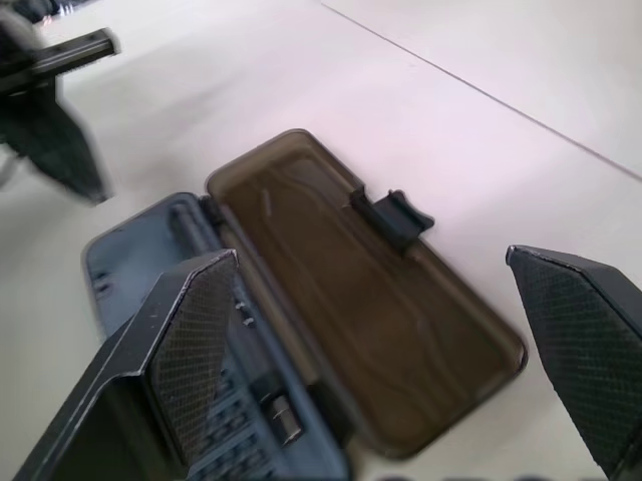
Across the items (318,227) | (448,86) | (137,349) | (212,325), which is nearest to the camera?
(137,349)

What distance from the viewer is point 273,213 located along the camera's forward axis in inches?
10.00

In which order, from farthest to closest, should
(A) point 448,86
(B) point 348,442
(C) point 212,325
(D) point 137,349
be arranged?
(A) point 448,86 → (B) point 348,442 → (C) point 212,325 → (D) point 137,349

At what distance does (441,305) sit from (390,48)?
25.9 cm

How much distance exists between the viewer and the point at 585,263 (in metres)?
0.079

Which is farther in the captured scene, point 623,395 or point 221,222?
point 221,222

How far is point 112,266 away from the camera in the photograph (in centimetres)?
24.9

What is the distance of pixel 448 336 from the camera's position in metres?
0.188

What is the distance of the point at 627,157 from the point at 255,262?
23.1 centimetres

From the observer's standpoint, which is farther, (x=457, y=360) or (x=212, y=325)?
(x=457, y=360)

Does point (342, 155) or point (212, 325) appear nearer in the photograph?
point (212, 325)

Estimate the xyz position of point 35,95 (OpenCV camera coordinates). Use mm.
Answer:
(-153, -79, 213)

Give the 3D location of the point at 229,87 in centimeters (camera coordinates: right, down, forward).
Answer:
(-8.0, -14.0, 36.3)

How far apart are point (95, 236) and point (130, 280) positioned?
0.216ft

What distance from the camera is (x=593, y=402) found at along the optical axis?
0.232 ft

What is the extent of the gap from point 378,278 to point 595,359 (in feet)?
0.473

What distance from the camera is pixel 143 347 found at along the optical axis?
2.38 inches

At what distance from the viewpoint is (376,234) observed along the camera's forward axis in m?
0.229

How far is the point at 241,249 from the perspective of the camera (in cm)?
24.0

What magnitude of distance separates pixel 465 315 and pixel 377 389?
0.056m

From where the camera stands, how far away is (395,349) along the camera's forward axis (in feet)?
0.622

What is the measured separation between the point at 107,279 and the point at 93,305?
0.019m

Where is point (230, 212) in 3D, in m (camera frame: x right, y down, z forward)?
(-0.056, -0.018, 0.260)
